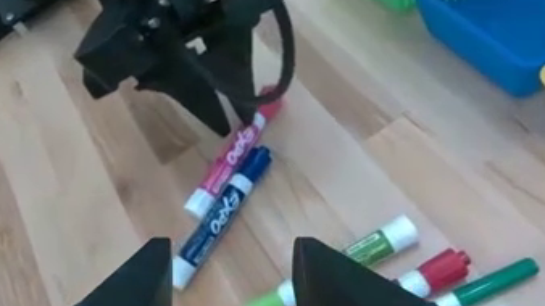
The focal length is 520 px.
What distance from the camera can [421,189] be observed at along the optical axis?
36.5cm

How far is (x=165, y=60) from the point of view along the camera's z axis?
14.34 inches

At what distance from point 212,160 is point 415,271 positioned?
6.75 inches

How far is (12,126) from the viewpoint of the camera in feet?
1.616

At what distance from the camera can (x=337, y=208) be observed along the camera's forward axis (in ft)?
1.219

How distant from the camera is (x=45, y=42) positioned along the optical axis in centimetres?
54.2

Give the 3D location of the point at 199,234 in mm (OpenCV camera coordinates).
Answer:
(-53, 58, 368)

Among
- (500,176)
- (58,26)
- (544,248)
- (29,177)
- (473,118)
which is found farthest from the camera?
(58,26)

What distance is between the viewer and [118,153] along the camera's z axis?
443 millimetres

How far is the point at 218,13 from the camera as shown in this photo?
1.118 feet

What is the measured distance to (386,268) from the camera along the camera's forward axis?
344 millimetres

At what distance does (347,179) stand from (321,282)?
0.966 ft

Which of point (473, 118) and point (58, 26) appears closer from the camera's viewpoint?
point (473, 118)

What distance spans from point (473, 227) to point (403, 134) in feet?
0.260

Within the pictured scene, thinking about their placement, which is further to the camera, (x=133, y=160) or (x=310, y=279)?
(x=133, y=160)

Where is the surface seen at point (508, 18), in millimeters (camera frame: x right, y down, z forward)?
(166, -96, 410)

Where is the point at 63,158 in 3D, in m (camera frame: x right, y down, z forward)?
(-0.190, 0.005, 0.455)

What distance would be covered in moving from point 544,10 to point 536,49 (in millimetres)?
34

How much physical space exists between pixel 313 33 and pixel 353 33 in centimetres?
3.3

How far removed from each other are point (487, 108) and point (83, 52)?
271 millimetres

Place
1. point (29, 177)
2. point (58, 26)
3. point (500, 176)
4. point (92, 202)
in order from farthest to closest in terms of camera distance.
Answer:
point (58, 26) > point (29, 177) > point (92, 202) > point (500, 176)

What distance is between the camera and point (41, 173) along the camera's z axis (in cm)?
45.4

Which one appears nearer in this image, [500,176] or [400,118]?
[500,176]
